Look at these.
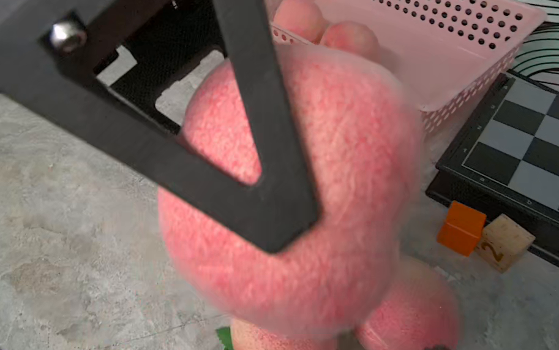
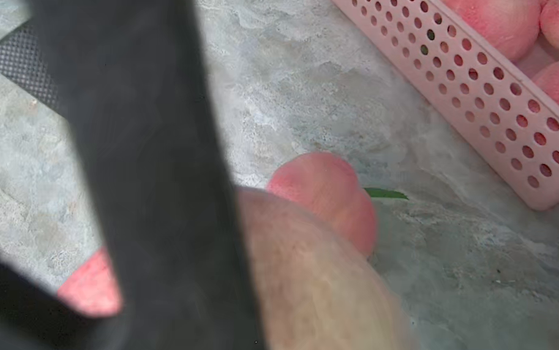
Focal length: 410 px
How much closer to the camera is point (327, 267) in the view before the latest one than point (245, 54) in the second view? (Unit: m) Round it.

0.29 meters

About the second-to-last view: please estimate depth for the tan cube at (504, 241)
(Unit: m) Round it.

0.40 meters

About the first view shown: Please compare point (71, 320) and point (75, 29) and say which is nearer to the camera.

Point (75, 29)

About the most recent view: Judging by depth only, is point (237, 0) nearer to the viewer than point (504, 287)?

No

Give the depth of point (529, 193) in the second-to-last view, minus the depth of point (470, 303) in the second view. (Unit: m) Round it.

0.13 meters

